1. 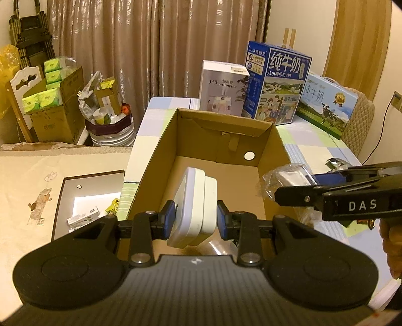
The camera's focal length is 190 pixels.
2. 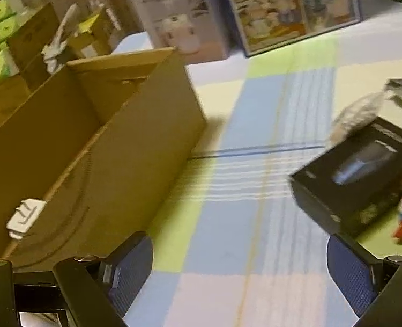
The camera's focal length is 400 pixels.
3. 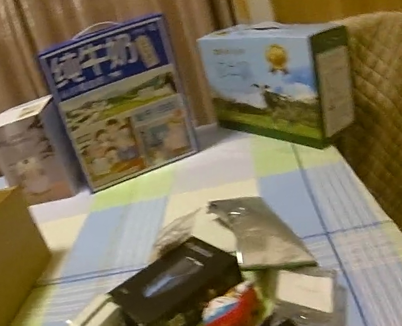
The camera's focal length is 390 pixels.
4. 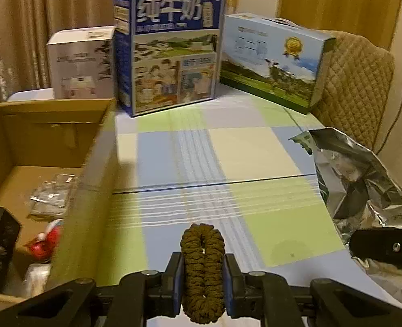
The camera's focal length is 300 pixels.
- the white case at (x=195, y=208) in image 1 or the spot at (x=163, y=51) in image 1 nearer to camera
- The white case at (x=195, y=208) in image 1.
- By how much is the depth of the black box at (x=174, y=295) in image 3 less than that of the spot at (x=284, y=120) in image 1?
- 10.2 in.
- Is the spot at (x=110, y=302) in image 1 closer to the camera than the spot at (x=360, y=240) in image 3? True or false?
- True.
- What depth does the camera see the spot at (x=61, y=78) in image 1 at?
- 34.7 in.
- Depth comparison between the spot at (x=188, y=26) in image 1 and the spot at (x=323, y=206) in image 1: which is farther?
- The spot at (x=188, y=26) in image 1.
